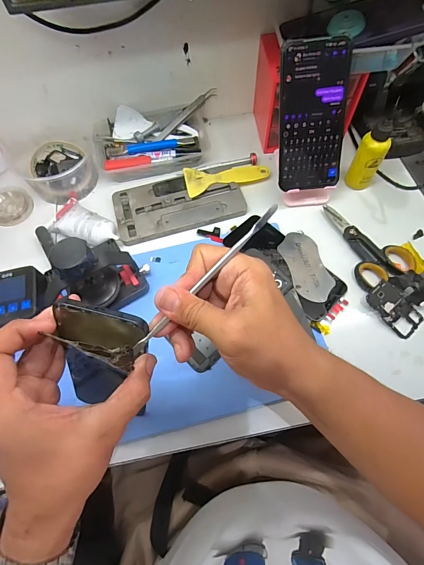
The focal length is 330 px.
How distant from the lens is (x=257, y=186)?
483mm

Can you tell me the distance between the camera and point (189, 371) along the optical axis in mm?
370

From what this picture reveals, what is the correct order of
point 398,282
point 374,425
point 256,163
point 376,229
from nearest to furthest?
point 374,425
point 398,282
point 376,229
point 256,163

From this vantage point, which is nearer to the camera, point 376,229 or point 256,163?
point 376,229

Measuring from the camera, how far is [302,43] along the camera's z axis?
359 millimetres

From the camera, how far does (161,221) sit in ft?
1.509

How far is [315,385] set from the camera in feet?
0.789

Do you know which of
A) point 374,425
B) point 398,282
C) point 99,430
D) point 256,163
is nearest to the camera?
point 99,430

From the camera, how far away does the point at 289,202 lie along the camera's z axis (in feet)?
1.552

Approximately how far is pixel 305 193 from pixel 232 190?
0.344ft

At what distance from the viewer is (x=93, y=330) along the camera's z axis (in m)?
0.287

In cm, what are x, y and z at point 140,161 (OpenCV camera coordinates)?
(-10.6, -17.9, 49.1)

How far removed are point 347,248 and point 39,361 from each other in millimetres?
376

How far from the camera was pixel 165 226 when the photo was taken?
45.7 centimetres

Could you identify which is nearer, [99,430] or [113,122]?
[99,430]

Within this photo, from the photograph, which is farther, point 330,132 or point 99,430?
point 330,132

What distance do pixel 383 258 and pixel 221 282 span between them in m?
0.272

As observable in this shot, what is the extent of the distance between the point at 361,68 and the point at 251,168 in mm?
182

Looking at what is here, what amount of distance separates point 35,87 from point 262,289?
0.457m

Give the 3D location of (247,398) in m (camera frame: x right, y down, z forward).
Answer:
(0.038, 0.126, 0.360)

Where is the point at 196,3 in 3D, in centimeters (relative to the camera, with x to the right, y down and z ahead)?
(-2.0, -35.1, 41.6)

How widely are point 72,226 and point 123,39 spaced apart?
0.825 feet

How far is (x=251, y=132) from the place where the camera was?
1.791ft
